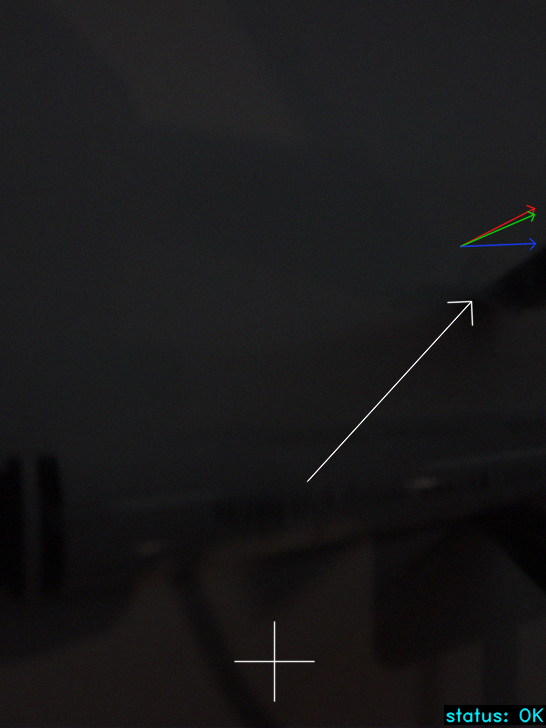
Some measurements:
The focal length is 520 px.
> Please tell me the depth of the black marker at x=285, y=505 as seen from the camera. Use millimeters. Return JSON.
{"value_mm": 74}
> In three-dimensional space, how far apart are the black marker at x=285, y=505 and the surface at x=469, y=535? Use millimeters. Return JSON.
{"value_mm": 42}
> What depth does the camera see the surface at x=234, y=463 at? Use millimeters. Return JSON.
{"value_mm": 72}
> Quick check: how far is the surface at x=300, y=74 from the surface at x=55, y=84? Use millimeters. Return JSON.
{"value_mm": 37}
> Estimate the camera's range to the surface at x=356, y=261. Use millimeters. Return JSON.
{"value_mm": 87}
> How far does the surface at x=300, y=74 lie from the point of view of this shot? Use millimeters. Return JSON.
{"value_mm": 82}
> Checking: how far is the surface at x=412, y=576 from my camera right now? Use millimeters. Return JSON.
{"value_mm": 88}
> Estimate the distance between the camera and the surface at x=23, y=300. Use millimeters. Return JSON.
{"value_mm": 63}
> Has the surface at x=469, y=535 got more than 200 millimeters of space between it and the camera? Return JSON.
{"value": false}
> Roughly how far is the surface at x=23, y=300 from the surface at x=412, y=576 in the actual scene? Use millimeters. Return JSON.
{"value_mm": 74}
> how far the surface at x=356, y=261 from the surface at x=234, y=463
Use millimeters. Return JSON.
{"value_mm": 40}
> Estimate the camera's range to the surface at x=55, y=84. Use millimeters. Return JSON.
{"value_mm": 65}
